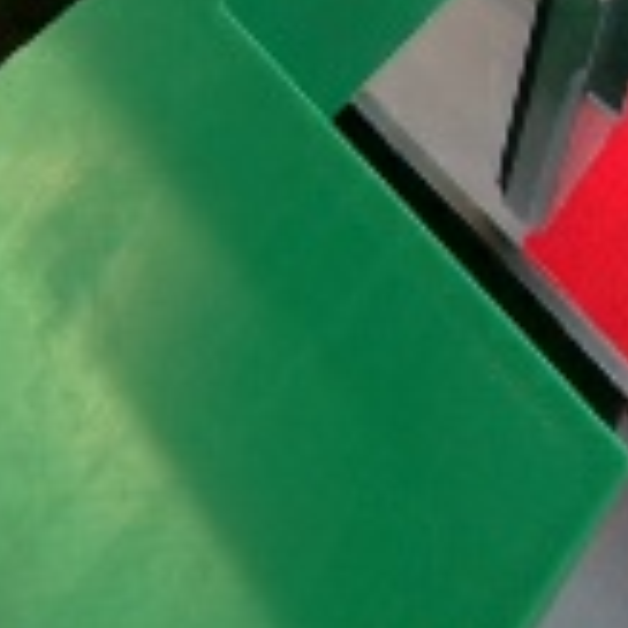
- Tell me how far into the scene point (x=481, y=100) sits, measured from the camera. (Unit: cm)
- I'd estimate 34.9 cm.
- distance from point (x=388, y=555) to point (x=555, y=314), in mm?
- I'd say 45 mm.
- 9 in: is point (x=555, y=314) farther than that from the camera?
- no
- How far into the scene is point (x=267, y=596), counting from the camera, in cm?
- 7.4 cm or so.
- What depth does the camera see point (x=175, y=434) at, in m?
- 0.078 m.
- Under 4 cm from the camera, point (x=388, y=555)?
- no
